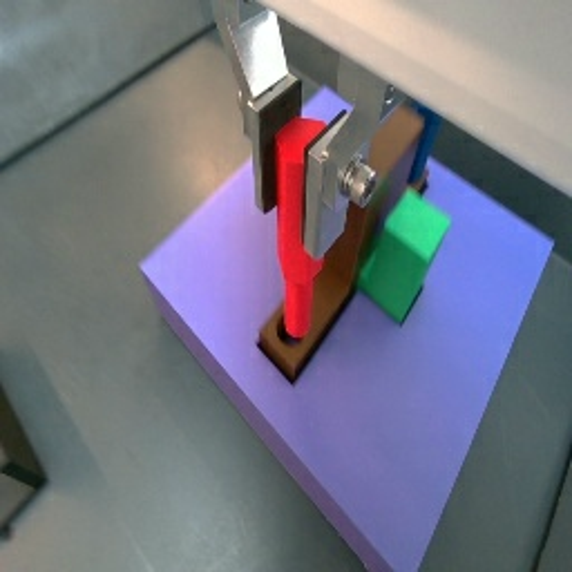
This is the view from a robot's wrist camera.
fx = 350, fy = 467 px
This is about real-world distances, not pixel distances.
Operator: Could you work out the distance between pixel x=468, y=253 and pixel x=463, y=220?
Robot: 1.0 in.
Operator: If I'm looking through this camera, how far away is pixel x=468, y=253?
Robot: 10.6 in.
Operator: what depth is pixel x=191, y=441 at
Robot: 10.2 in.
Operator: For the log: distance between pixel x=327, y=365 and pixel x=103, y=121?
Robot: 13.9 in.
